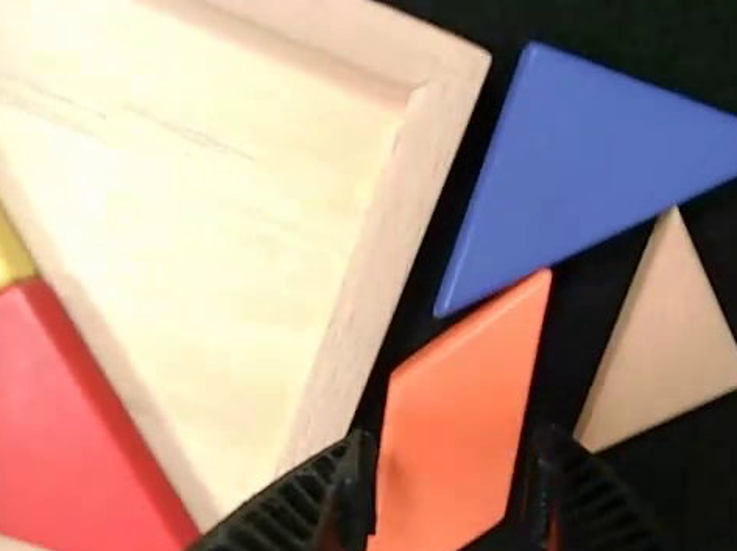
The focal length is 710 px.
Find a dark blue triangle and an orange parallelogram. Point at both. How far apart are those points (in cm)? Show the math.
Dark blue triangle: at (586, 156), depth ~ 12.0 cm
Orange parallelogram: at (454, 389), depth ~ 13.0 cm
Offset in the image plane ~ 4.5 cm
Depth offset = 13.0 - 12.0 = 1.0 cm
Distance = sqrt(offset in the image plane**2 + depth offset**2) = sqrt(4.5**2 + 1.0**2) = 4.6 cm
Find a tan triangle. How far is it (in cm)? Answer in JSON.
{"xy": [664, 335], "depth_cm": 12.9}
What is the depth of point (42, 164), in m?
0.122
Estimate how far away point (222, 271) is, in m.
0.129
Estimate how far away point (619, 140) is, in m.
0.119
